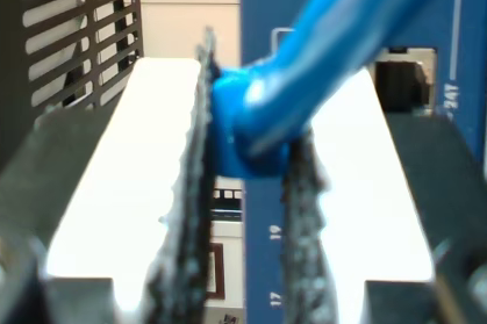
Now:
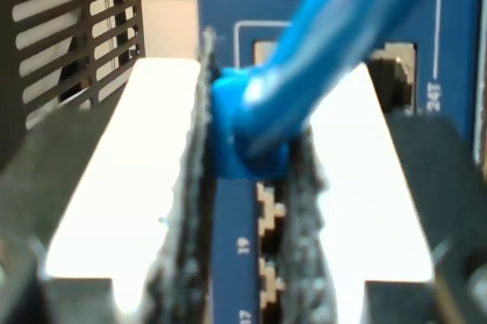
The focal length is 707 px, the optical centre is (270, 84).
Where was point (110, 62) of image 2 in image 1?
[112, 66]
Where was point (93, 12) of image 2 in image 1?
[97, 17]
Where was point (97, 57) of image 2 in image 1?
[100, 62]
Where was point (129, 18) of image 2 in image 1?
[129, 24]
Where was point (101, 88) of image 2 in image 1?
[104, 92]
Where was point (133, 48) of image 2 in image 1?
[132, 53]
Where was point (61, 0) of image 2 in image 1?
[66, 6]
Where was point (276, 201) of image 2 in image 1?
hidden
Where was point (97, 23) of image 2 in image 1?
[100, 29]
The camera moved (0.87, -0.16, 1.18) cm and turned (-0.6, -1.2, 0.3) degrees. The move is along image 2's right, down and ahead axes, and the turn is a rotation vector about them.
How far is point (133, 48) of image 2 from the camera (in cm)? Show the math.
Same point in image 1: (132, 53)
Lens distortion: small
Without the rotation = (132, 53) rotated by (0.6, 1.2, -0.3) degrees = (147, 46)
Parallax in x = 147 - 133 = 14 px
Pixels from centre = 147 - 270 = -123 px
Depth = (focal length * move right - pixels from centre * move ahead) / parallax = (707 * 0.87 - (-123) * 1.18) / 14 = (615.09 - (-145.14)) / 14 = 760.23 / 14 = 54.3 cm
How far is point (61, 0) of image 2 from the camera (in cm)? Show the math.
Same point in image 1: (66, 6)
Lens distortion: small
Without the rotation = (66, 6) rotated by (0.6, 1.2, -0.3) degrees = (81, 0)
Parallax in x = 81 - 61 = 20 px
Pixels from centre = 81 - 270 = -189 px
Depth = (focal length * move right - pixels from centre * move ahead) / parallax = (707 * 0.87 - (-189) * 1.18) / 20 = (615.09 - (-223.02)) / 20 = 838.11 / 20 = 41.9 cm
